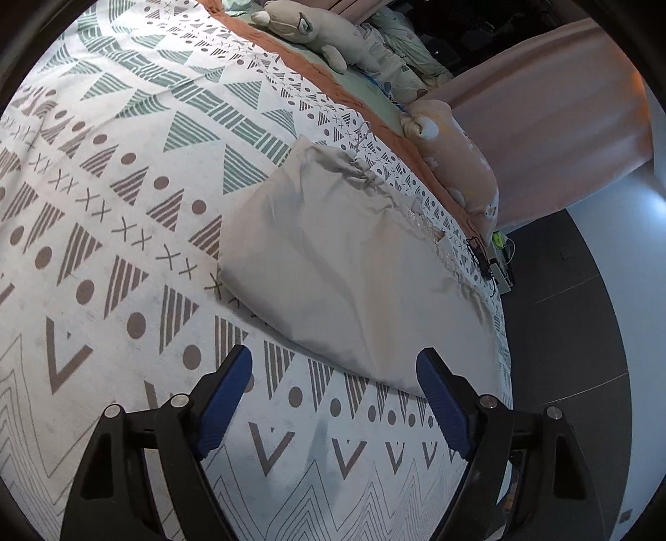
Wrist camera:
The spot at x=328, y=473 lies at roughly 17.2 centimetres from the camera.
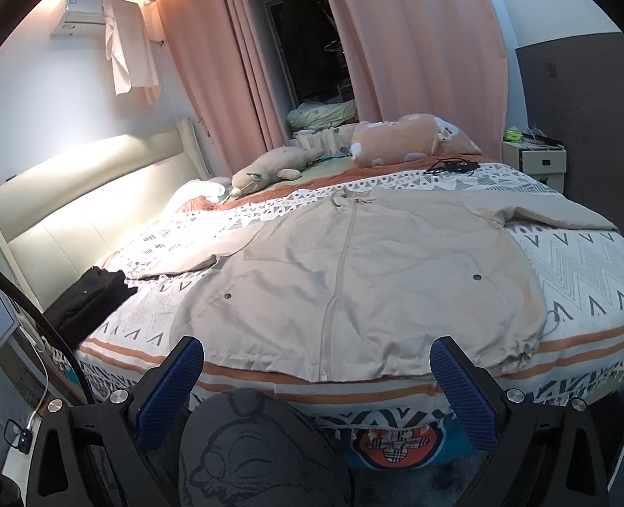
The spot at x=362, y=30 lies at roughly 136.3 centimetres from the camera.
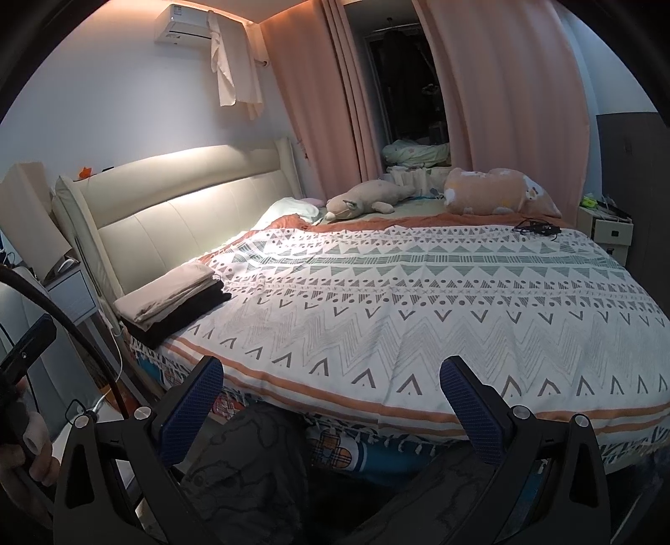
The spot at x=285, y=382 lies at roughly 41.0 centimetres from the camera.
